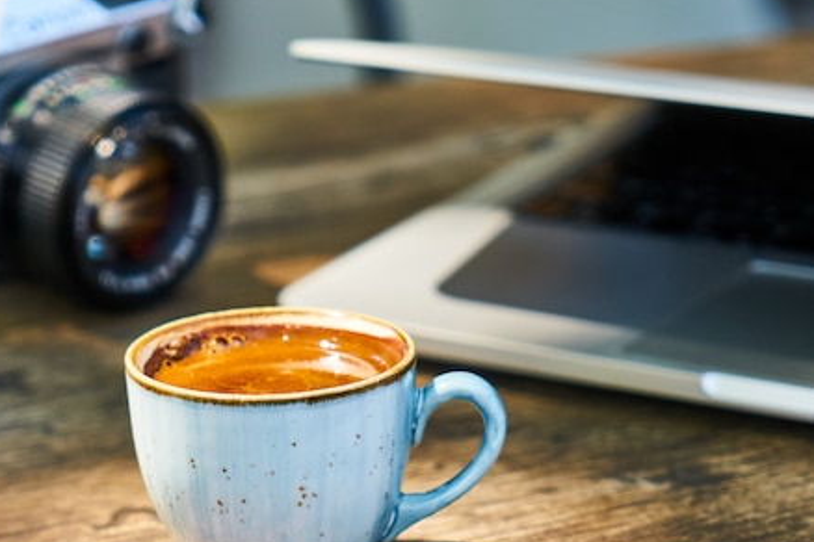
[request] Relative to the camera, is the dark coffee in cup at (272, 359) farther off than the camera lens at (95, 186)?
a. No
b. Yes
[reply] a
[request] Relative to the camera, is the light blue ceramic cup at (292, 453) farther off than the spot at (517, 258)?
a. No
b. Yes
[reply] a
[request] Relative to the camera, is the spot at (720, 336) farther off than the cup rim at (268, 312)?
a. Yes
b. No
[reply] a
